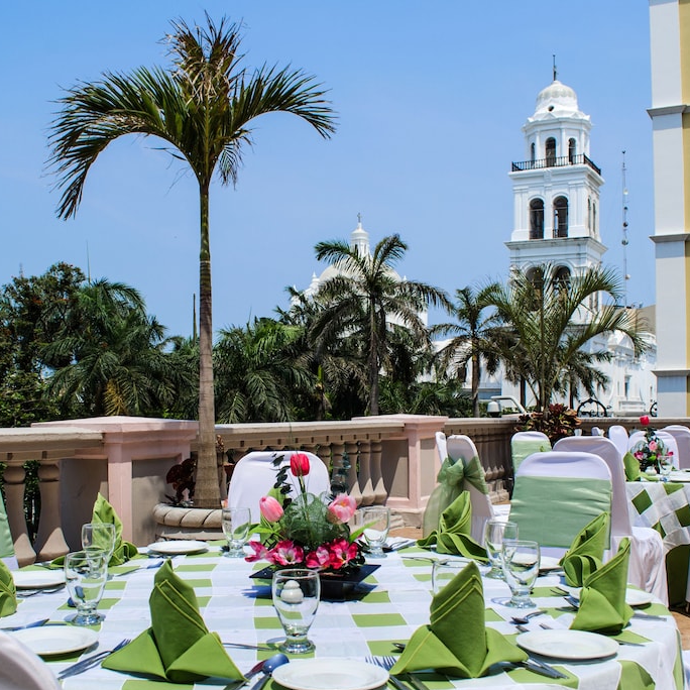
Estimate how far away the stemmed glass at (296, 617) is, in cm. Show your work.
Edge pixels: (296, 569), (292, 654)
True size ≈ 18.3 cm
Apparent size = √((296 - 292)² + (654 - 569)²) = 85 px
Focal length ≈ 860 px
Depth = focal length × true size / apparent size = 860 × 18.3 / 85 = 185.2 cm
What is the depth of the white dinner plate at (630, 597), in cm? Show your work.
Edge pixels: (568, 596), (655, 598)
True size ≈ 23.1 cm
Apparent size = √((655 - 568)² + (598 - 596)²) = 87 px
Depth = focal length × true size / apparent size = 860 × 23.1 / 87 = 228.3 cm
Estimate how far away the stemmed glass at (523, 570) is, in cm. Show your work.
Edge pixels: (521, 540), (521, 608)
True size ≈ 17.8 cm
Apparent size = 608 - 540 = 68 px
Depth = focal length × true size / apparent size = 860 × 17.8 / 68 = 225.1 cm
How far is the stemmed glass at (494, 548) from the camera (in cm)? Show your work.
Edge pixels: (503, 519), (491, 577)
True size ≈ 16.4 cm
Apparent size = √((503 - 491)² + (577 - 519)²) = 59 px
Depth = focal length × true size / apparent size = 860 × 16.4 / 59 = 239.1 cm
